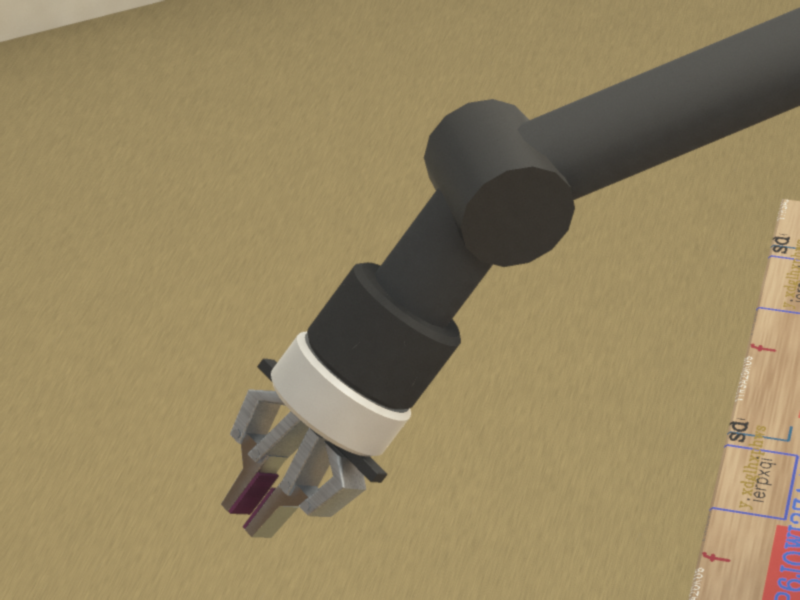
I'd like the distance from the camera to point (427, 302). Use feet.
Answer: Somewhere near 4 ft.
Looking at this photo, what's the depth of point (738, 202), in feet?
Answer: The depth is 11 ft.
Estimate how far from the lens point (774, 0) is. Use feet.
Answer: 12 ft.
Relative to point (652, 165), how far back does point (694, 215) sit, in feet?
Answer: It's 7 ft deeper.
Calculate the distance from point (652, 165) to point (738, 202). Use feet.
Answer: About 7 ft, straight-line.
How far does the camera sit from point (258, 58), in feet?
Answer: About 12 ft.
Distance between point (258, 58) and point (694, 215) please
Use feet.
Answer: roughly 2 ft
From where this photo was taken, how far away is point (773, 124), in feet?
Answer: Around 11 ft.
